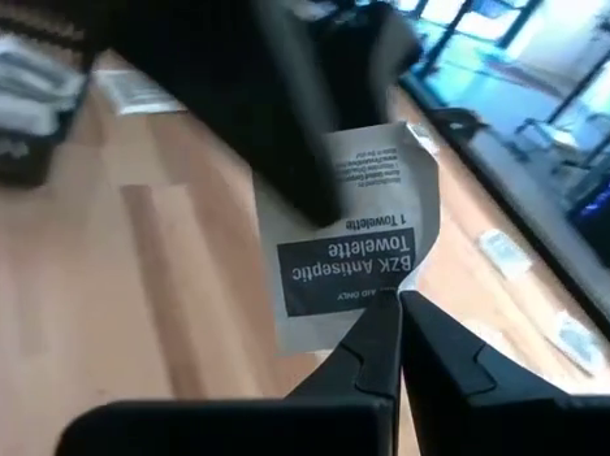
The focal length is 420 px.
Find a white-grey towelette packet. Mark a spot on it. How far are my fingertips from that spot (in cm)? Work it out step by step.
Where the fingertips would meet: at (406, 305), depth: about 10.9 cm
White-grey towelette packet: at (357, 234), depth: about 10.9 cm
Forward = object depth - fingertip depth = 10.9 - 10.9 = 0.0 cm
Right of the fingertips: about -1.3 cm
Down from the fingertips: about -1.8 cm
Straight-line distance = sqrt(forward^2 + right^2 + down^2) = sqrt(0.0^2 + (-1.3)^2 + (-1.8)^2) = 2.2 cm
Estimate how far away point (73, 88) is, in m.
0.295
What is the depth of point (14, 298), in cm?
21.0
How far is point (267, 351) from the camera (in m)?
0.255
